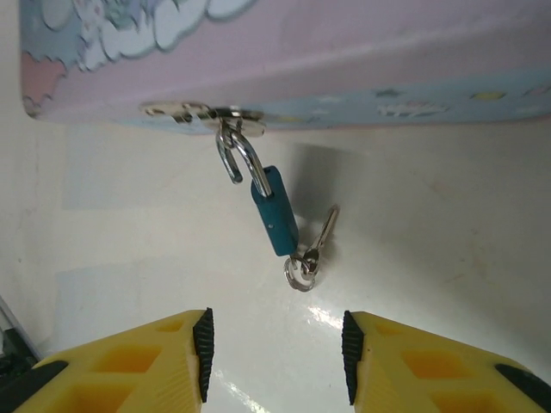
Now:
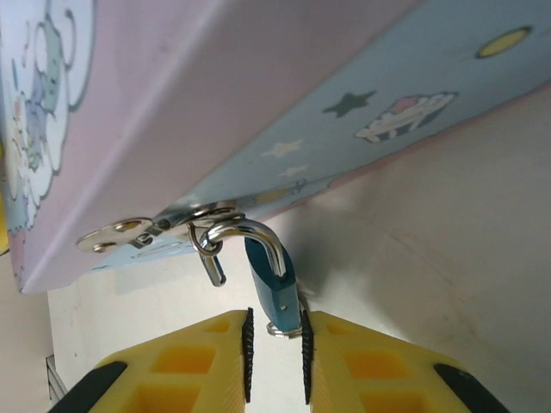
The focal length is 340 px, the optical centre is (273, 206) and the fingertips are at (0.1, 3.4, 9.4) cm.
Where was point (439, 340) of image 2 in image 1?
[451, 276]
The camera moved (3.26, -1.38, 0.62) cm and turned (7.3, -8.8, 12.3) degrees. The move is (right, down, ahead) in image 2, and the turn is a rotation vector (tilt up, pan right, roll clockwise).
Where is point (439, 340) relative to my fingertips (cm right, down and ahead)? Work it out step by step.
In image 1: (451, 276)
Lens distortion: small
With the camera's turn undone = (451, 276) rotated by (-7.3, 8.8, -12.3) degrees = (548, 281)
Shift in x = 548 − 439 = 109 px
Pixels from centre = 548 − 273 = 275 px
Depth = (focal length × move right − pixels from centre × move ahead) ÷ shift = (340 × 3.26 − 275 × 0.62) ÷ 109 = (1108.4 − 170.5) ÷ 109 = 937.9 ÷ 109 = 8.6 cm
Right of the camera = (x − centre x) × depth ÷ focal length = (439 − 273) × 8.6 ÷ 340 = 4.2 cm
Down from the camera = (y − centre y) × depth ÷ focal length = (340 − 206) × 8.6 ÷ 340 = 3.4 cm
From the fingertips = (right, down, depth) − fingertips = (4.2, 3.4, 8.6) − (0.1, 3.4, 9.4) = (4.1, 0.0, -0.8) cm
Would closing now pinch that exact spot? maybe
